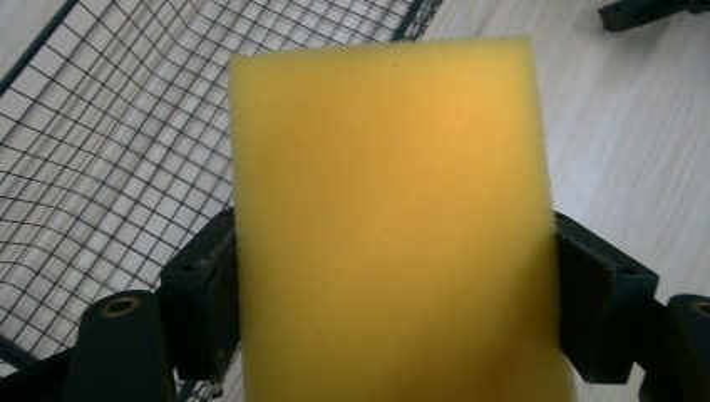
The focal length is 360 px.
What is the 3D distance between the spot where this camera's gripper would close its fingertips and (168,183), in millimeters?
175

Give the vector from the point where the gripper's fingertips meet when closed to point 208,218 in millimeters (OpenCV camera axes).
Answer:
(-101, 3, 113)

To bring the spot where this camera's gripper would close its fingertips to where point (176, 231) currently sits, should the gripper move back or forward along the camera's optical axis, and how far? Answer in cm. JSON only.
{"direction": "forward", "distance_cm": 11.2}

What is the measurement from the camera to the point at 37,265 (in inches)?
8.71

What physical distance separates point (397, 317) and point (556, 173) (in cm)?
20.3

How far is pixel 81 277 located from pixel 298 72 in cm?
22.4

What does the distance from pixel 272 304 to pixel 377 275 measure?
0.023 meters

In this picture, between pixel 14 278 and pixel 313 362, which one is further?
pixel 14 278

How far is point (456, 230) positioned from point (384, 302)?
21 millimetres

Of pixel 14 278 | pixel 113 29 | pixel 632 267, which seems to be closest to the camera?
pixel 632 267

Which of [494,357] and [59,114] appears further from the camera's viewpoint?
[59,114]

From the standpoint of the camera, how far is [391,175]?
76 millimetres

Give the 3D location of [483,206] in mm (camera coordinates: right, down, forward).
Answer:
(27, 1, 76)

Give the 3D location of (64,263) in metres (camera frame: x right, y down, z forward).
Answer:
(-0.179, 0.038, 0.222)

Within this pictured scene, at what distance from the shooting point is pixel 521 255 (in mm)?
77

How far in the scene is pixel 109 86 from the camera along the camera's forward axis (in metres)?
0.240

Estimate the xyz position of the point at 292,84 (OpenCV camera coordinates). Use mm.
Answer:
(-13, -25, 77)

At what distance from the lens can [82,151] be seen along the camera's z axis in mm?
234

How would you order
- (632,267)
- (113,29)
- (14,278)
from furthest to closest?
(113,29)
(14,278)
(632,267)

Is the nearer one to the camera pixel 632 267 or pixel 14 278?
pixel 632 267

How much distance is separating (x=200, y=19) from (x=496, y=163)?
25.0 cm

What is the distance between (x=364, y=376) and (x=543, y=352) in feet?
0.128

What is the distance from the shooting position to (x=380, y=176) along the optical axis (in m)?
0.076

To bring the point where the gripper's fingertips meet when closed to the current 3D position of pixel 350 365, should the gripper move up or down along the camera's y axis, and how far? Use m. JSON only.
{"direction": "down", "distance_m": 0.026}

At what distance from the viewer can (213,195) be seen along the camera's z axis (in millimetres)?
229

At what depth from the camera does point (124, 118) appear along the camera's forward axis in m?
0.238

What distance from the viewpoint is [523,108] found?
0.259 ft
